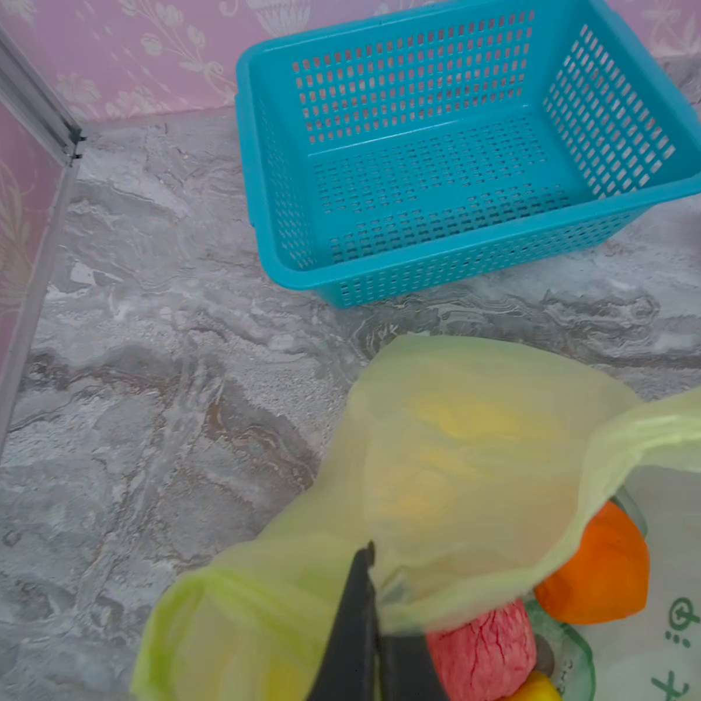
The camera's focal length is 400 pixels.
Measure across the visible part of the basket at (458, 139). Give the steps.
Physical span: about 35.8 cm
Opposite edges: (246, 188), (677, 90)
Apparent span = sqrt((677 - 246)^2 + (188 - 90)^2) = 442 px
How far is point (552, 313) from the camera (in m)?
0.368
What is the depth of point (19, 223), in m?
0.468
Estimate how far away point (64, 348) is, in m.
0.382
